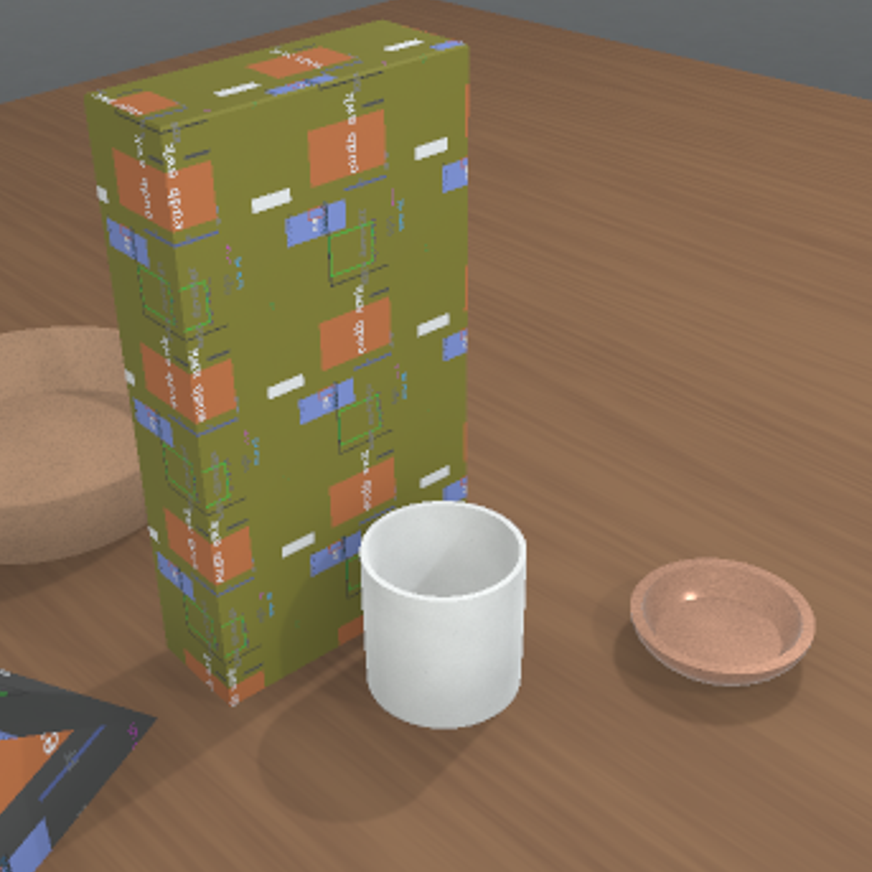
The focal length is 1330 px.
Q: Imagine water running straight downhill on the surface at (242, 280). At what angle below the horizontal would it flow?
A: 90 deg
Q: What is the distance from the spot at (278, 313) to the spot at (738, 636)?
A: 20 centimeters
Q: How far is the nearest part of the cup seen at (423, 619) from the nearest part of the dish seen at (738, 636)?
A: 4 centimeters
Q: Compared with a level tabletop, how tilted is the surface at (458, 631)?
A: 90 deg
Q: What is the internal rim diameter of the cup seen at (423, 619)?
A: 5 centimeters
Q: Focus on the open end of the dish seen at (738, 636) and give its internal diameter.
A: 5 centimeters
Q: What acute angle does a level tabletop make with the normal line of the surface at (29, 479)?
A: 90 deg
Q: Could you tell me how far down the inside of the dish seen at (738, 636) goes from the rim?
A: 1 centimeter
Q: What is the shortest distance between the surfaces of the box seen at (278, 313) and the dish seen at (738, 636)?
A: 7 centimeters
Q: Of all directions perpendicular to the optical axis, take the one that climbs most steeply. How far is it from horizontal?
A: 58 deg
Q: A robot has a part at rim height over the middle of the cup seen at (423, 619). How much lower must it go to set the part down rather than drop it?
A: 5 centimeters
